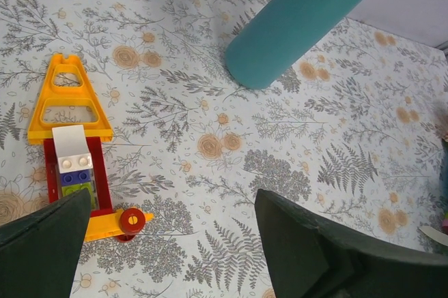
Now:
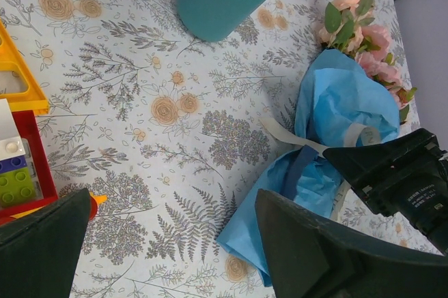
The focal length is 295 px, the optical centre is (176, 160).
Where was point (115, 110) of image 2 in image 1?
[166, 143]
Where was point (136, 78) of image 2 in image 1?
[186, 117]
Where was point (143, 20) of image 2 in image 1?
[195, 69]
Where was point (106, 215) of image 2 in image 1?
[150, 234]
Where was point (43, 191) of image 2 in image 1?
[100, 206]
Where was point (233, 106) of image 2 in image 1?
[274, 147]
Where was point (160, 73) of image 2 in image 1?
[207, 114]
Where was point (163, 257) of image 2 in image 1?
[200, 282]
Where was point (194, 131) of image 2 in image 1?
[236, 166]
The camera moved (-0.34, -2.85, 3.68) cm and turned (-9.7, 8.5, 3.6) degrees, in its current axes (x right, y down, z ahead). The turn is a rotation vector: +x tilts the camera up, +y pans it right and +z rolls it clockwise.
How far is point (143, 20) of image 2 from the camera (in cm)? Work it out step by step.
Same point in image 1: (195, 69)
Lens distortion: small
Corrected for the turn = (195, 69) rotated by (9.7, -8.5, -3.6) degrees = (143, 11)
Disparity in y = 11 - 20 = -9 px, too small to triangulate
Depth ~ 40.4 cm
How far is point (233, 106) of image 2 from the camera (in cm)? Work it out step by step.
Same point in image 1: (274, 147)
Lens distortion: small
Corrected for the turn = (274, 147) rotated by (9.7, -8.5, -3.6) degrees = (226, 93)
Disparity in y = 93 - 106 = -13 px
Pixels from centre = 93 - 160 = -67 px
Depth = (focal length * move down - pixels from centre * move ahead) / disparity = (295 * (-2.85) - (-67) * 3.68) / (-13) = (-840.75 - (-246.56)) / (-13) = -594.19 / (-13) = 45.7 cm
